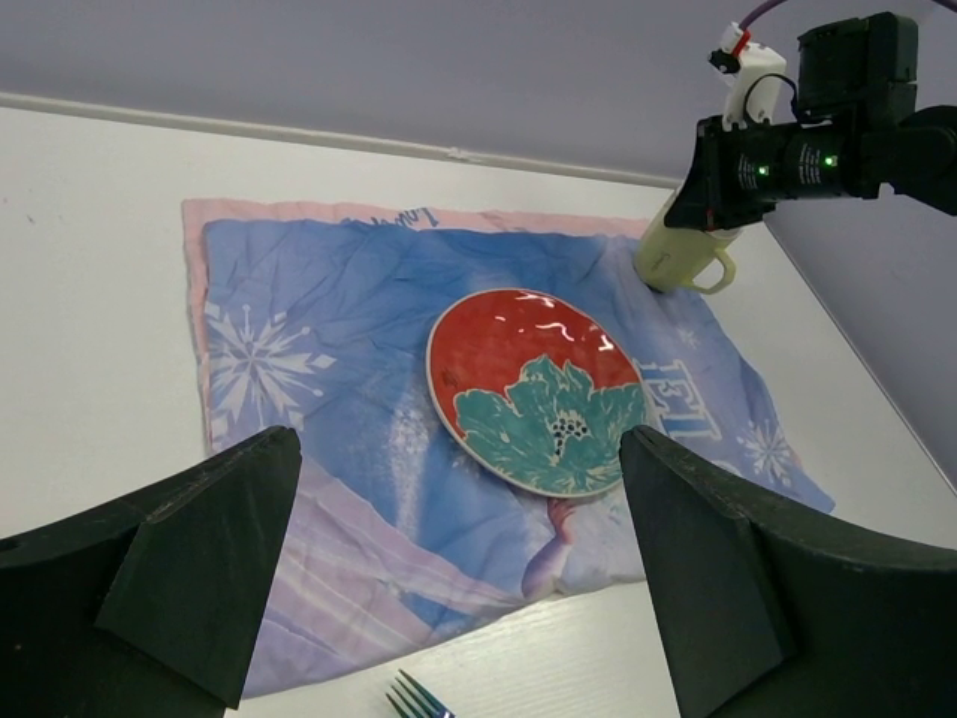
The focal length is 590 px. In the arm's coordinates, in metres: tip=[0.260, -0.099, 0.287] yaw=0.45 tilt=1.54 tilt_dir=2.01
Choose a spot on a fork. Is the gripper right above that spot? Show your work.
Fork: at (416, 694)
Spot straight below the gripper: (322, 650)
Error right in the image: about 0.062 m
Error up in the image: about -0.020 m
Image right, in the arm's axes = (cos(yaw), sin(yaw)) = (cos(0.45), sin(0.45)) = (0.900, 0.435)
Image up, in the arm's axes = (-sin(yaw), cos(yaw)) = (-0.435, 0.900)
Move = error right * image right + error up * image up = 0.062 * (0.900, 0.435) + (-0.020) * (-0.435, 0.900) = (0.065, 0.009) m
New position = tip + move = (0.260, -0.099) + (0.065, 0.009) = (0.325, -0.090) m
Distance to move = sqrt(0.065^2 + 0.009^2) = 0.066 m
Lined up (within 0.02 m)? 0.066 >= 0.02, so no
